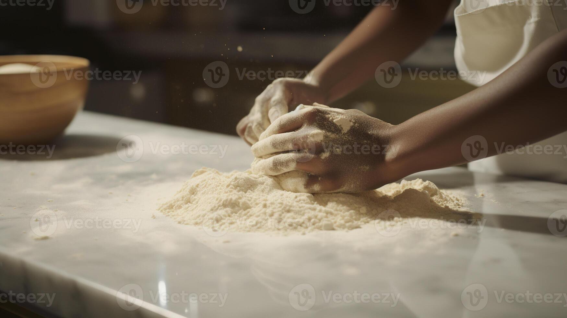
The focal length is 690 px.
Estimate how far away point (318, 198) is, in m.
0.701
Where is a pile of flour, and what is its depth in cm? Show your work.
Position in the image: (298, 208)
Edge pixels: (164, 204), (463, 206)
Size in pixels = sqrt((463 - 164)^2 + (206 - 204)^2) = 299 px
Actual size: about 30.0 cm
Distance = focal length * actual size / size in pixels = 690 * 30.0 / 299 = 69.2 cm
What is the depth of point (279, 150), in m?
0.710
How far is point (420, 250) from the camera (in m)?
0.622
